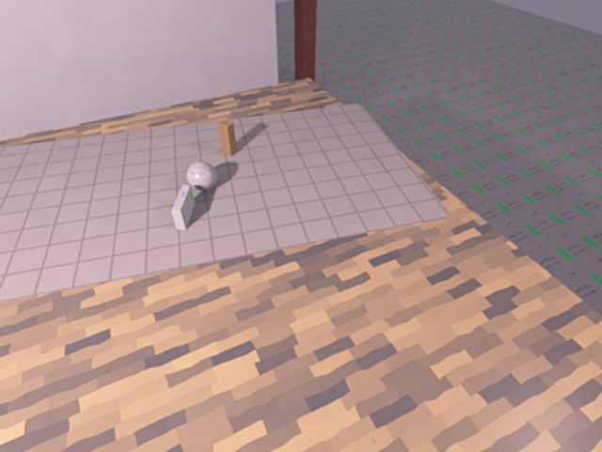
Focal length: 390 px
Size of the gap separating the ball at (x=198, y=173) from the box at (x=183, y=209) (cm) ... 1.7
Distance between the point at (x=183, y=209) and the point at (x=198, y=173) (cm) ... 6.7
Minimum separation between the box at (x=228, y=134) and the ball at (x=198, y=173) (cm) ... 6.7
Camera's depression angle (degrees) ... 43
